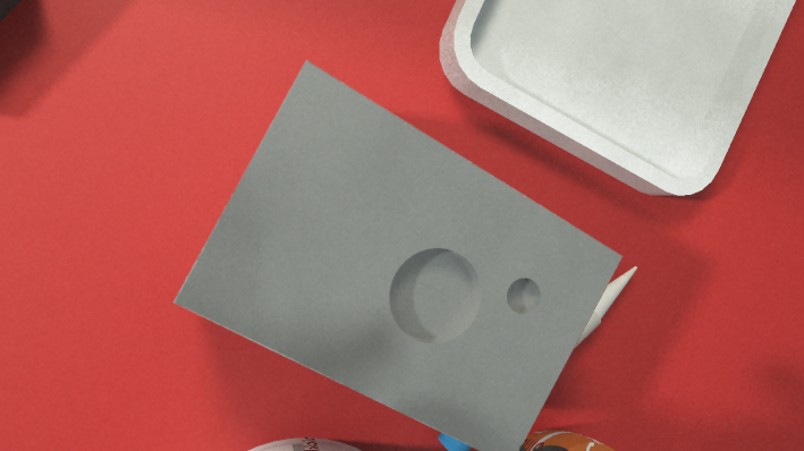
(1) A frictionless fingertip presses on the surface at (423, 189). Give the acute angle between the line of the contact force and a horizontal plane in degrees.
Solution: ~90 deg
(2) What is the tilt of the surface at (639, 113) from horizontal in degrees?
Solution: ~0 deg
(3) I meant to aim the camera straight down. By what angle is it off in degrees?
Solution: ~16 deg
